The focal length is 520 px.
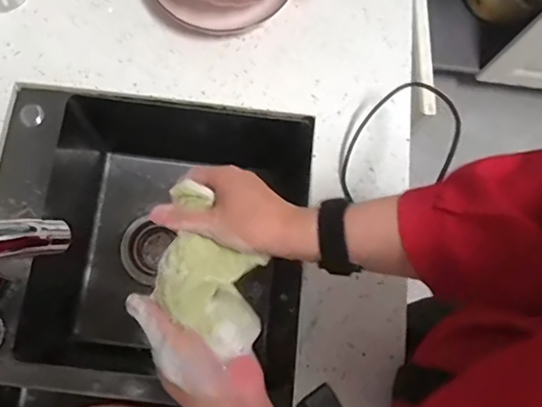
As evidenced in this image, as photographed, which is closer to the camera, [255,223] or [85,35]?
[255,223]

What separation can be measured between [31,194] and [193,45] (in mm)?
267

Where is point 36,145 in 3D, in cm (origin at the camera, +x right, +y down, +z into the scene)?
(-28.3, -7.0, 60.3)

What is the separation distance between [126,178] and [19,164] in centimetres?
22.2

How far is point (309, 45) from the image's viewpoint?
25.75 inches

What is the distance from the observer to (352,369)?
571 millimetres

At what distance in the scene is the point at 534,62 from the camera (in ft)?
4.36

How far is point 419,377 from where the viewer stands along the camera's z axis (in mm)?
463

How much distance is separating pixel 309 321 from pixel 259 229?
0.648ft

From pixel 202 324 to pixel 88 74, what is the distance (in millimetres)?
363

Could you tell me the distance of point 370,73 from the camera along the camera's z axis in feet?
2.15

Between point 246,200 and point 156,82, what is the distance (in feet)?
0.85

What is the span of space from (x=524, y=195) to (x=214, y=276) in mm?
244

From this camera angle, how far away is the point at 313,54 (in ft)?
2.14

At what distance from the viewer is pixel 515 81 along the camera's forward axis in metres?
1.42

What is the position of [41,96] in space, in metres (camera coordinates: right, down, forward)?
(-0.285, -0.132, 0.616)

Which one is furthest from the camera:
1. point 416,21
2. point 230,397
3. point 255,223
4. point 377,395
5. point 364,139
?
point 416,21

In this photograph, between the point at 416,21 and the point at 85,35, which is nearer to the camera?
the point at 85,35

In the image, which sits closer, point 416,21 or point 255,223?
point 255,223

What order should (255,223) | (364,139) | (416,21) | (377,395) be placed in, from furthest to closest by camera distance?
(416,21)
(364,139)
(377,395)
(255,223)

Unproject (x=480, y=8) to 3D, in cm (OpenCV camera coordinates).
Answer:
(55.6, -52.1, 139.6)

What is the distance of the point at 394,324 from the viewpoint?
0.58 metres

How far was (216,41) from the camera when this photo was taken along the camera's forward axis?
642 mm
